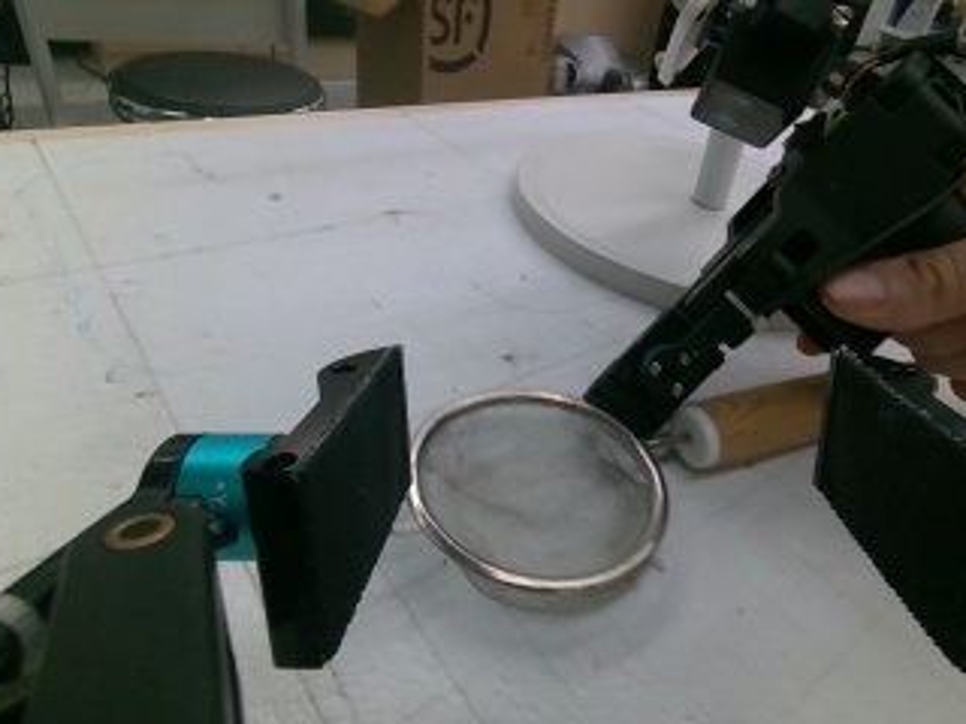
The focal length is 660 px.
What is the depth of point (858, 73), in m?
0.185
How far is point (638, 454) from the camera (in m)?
0.193
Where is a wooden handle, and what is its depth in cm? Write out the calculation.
Position in the image: (738, 429)
Edge pixels: (745, 390), (762, 457)
Size in pixels = sqrt((762 - 745)^2 + (457 - 390)^2) = 69 px
Physical size ≈ 2.2 cm
Depth = focal length * physical size / size in pixels = 660 * 2.2 / 69 = 21.0 cm
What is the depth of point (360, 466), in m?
0.085
